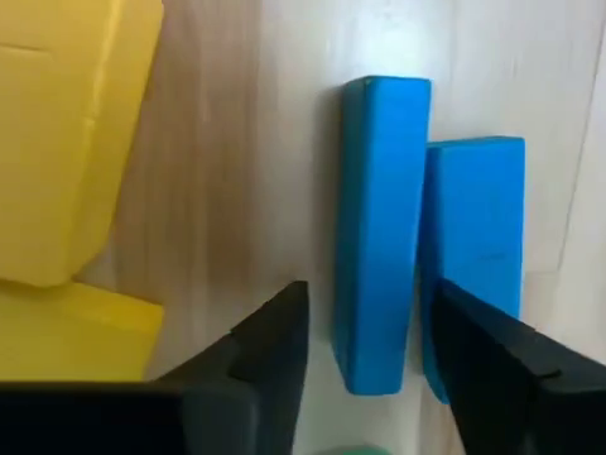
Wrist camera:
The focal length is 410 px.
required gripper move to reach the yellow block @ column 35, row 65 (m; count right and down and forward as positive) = [-0.059, -0.058, -0.023]
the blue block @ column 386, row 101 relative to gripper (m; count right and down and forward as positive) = [+0.002, -0.051, -0.006]
